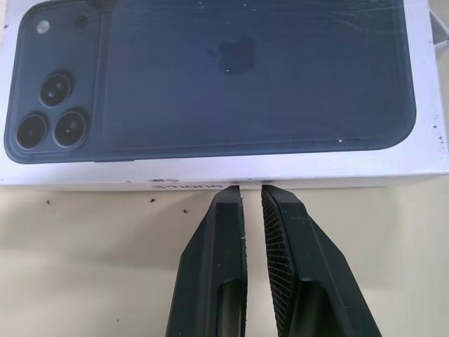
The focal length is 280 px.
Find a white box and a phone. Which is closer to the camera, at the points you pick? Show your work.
White box: pixel (418, 158), depth ~ 8.8 cm
Phone: pixel (121, 80), depth ~ 10.9 cm
Comparison: 8.8 < 10.9
Closer: white box
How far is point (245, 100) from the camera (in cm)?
9.8
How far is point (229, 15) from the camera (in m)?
0.10
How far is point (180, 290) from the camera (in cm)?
5.9
